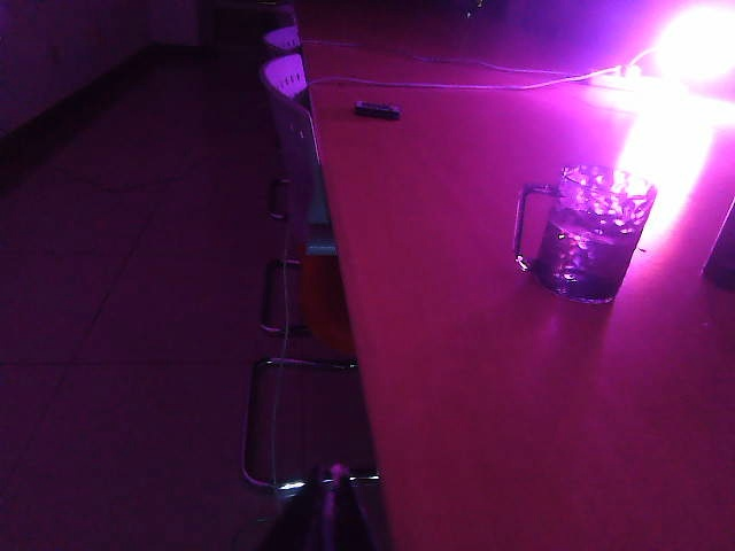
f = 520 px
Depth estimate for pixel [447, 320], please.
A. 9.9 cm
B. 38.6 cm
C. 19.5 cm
B. 38.6 cm
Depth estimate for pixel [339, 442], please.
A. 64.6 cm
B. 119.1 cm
B. 119.1 cm
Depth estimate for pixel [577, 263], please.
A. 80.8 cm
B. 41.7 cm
B. 41.7 cm
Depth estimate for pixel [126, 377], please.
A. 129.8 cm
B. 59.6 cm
A. 129.8 cm
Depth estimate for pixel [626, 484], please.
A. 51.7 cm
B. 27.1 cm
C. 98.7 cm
B. 27.1 cm
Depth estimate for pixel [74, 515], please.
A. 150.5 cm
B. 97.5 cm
B. 97.5 cm
